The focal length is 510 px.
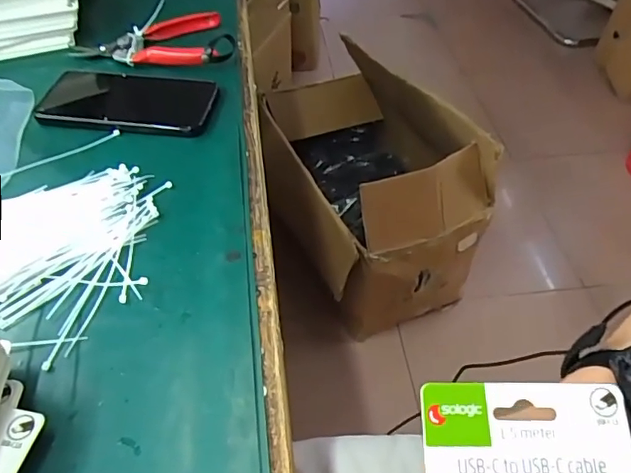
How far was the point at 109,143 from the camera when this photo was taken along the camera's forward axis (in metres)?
0.445

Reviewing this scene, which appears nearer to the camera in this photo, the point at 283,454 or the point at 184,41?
the point at 283,454

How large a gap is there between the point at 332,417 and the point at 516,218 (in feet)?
2.941

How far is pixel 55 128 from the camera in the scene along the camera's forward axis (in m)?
0.454

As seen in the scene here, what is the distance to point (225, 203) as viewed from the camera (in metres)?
0.396

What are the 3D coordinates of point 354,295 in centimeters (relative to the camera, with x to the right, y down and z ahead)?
(8.7, 13.2, 114.4)

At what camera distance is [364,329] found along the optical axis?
1167 mm

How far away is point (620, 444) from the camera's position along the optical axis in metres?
0.237

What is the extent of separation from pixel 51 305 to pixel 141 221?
8.5cm

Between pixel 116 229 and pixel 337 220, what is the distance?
669mm

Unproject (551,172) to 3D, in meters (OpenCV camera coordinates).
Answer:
(0.741, -0.202, 1.595)

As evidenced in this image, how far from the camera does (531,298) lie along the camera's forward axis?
4.108ft

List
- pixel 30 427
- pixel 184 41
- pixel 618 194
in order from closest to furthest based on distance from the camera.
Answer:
1. pixel 30 427
2. pixel 184 41
3. pixel 618 194

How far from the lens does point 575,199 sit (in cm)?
155.7

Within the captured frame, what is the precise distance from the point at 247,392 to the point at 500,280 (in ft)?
4.334

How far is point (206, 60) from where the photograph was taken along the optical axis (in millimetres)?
507

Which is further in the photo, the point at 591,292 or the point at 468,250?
the point at 591,292

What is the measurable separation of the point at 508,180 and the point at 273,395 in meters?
1.477

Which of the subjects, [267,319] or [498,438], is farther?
[267,319]

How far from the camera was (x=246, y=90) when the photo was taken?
0.502m

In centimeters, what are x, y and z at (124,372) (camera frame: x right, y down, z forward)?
(-11.6, 8.3, 30.8)

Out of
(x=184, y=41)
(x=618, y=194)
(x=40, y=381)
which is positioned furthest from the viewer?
(x=618, y=194)

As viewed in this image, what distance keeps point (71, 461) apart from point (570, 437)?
0.837 feet
